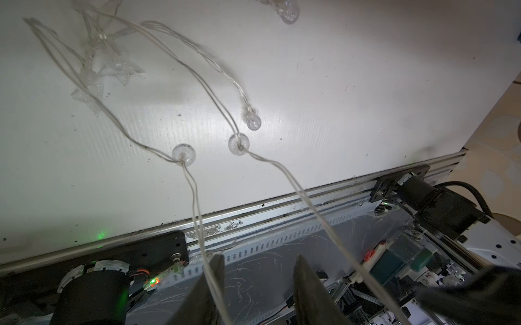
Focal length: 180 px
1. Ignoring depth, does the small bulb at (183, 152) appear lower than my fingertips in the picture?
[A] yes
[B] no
B
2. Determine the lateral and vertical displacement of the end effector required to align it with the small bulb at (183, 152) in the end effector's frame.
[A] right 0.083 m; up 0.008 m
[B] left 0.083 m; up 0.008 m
B
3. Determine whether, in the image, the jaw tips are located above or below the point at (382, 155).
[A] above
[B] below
B
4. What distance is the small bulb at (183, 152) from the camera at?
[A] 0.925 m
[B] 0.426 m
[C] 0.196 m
C
